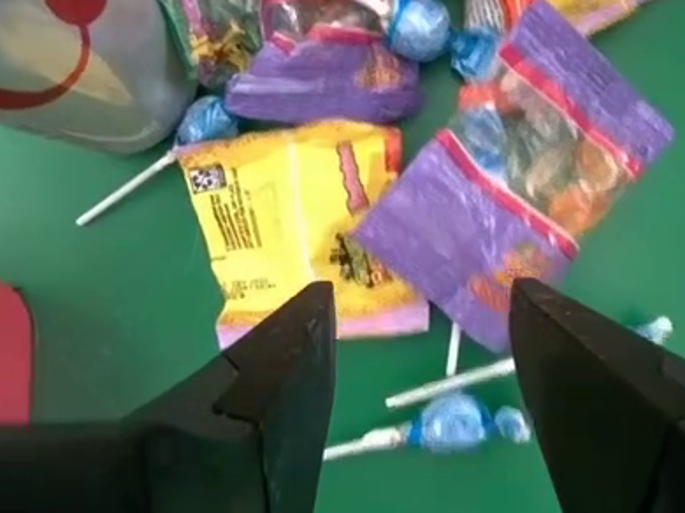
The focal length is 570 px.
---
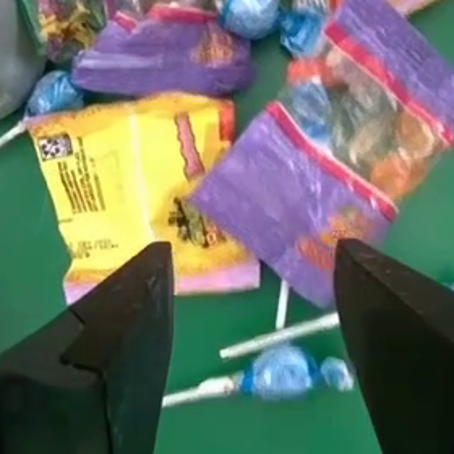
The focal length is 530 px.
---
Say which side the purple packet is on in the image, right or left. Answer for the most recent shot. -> Right
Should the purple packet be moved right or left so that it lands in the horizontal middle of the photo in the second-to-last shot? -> Left
